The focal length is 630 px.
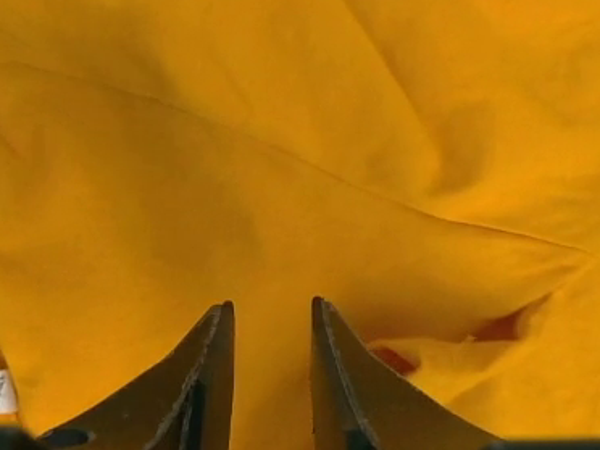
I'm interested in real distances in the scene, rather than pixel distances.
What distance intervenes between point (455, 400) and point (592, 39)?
0.120m

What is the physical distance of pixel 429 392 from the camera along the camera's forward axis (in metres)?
0.190

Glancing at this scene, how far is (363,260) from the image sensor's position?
0.182 meters

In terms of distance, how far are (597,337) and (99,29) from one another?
0.604 feet

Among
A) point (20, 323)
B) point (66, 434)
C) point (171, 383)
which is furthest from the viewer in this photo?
point (20, 323)

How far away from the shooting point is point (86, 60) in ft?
0.517

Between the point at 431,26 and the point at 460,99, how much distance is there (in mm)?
21

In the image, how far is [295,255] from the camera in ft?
0.586

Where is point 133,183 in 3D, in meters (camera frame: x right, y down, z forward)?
(-0.045, -0.011, 0.170)

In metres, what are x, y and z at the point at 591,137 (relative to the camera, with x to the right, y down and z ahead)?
(0.087, -0.026, 0.191)

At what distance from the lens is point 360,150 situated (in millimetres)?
169

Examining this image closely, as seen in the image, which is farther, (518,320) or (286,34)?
(518,320)

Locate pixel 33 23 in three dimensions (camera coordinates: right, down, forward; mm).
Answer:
(-64, -49, 151)

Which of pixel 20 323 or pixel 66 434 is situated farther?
pixel 20 323

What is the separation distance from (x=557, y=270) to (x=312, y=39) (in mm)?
103

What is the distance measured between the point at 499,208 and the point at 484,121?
2.6 centimetres

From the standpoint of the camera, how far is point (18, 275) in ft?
0.567

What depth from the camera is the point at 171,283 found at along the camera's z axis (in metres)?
0.179

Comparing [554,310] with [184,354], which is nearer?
[184,354]

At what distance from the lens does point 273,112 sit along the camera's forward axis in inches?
6.45

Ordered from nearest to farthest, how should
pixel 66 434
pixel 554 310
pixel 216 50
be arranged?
pixel 66 434, pixel 216 50, pixel 554 310

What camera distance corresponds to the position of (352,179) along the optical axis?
0.567ft

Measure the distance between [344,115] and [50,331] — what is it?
0.104 metres
